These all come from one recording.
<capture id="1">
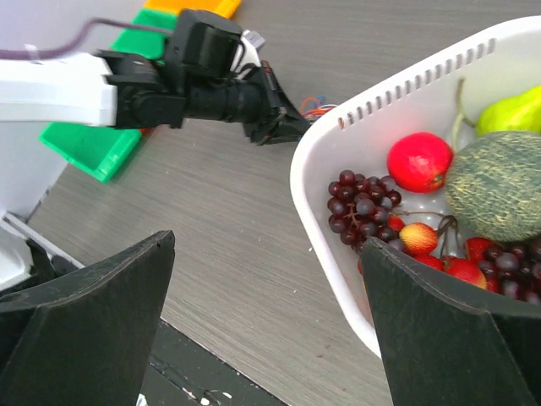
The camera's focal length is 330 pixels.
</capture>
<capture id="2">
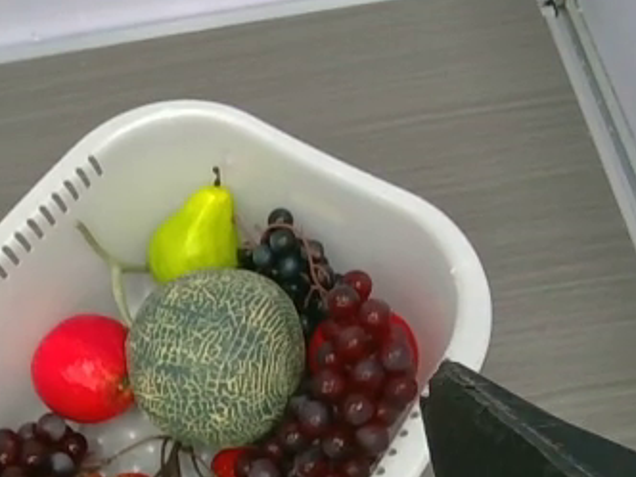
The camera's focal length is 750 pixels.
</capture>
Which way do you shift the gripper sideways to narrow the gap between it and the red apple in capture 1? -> Right.
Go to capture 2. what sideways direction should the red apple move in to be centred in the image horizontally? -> Right.
